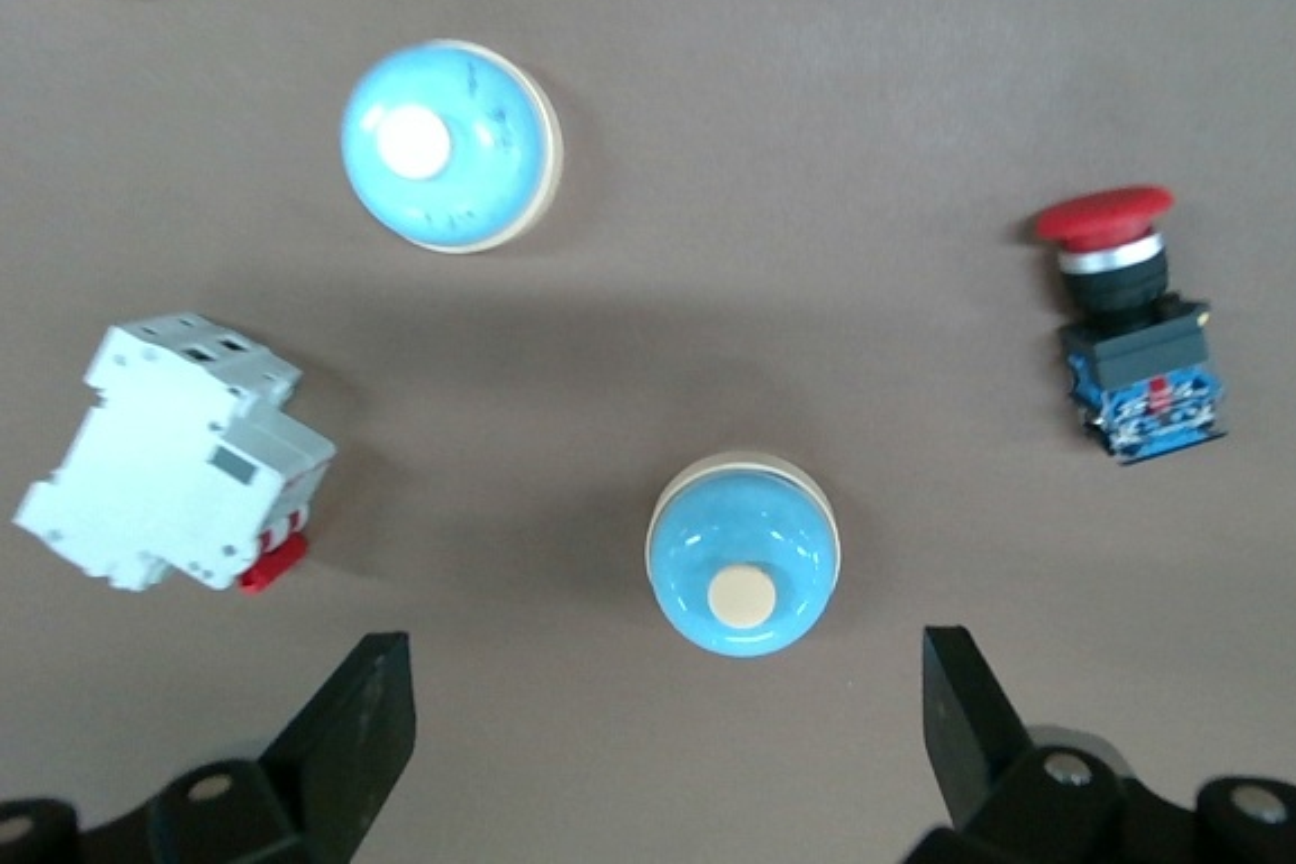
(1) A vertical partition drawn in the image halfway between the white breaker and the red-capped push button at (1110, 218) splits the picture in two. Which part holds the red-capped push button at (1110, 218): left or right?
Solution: right
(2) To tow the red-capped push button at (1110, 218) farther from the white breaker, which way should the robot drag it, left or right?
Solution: right
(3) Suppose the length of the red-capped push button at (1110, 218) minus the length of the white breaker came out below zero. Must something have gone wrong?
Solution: no
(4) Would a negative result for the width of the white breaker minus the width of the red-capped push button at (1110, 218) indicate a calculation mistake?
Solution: yes
